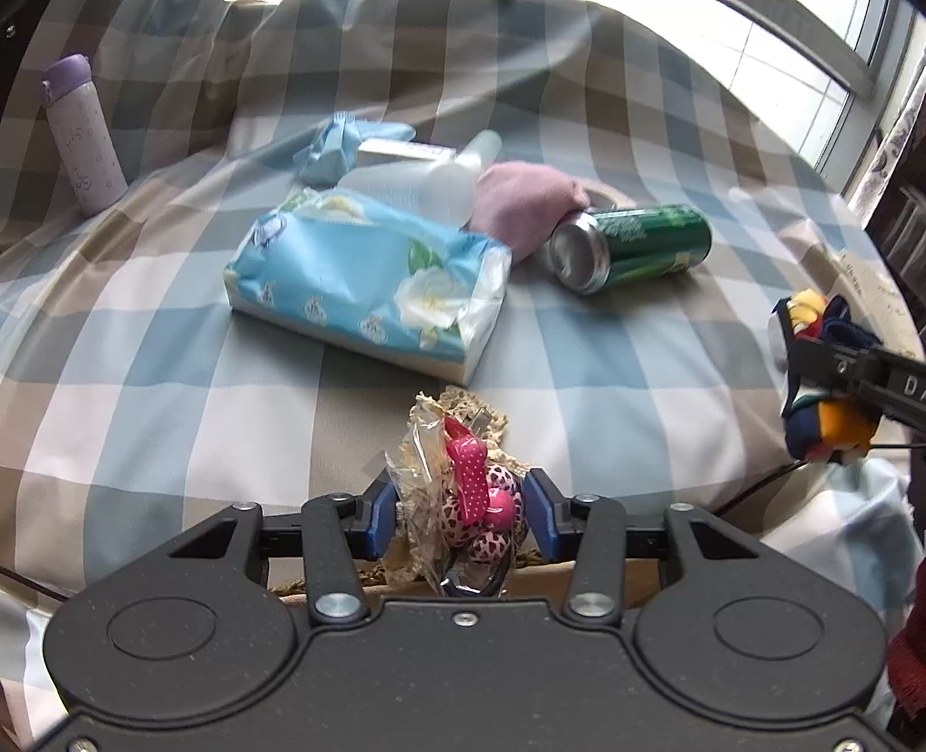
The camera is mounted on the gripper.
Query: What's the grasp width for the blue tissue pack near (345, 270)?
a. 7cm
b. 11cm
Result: a
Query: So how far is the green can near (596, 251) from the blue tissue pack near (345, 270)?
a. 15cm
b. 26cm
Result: a
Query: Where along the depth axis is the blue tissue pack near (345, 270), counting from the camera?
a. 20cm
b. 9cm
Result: a
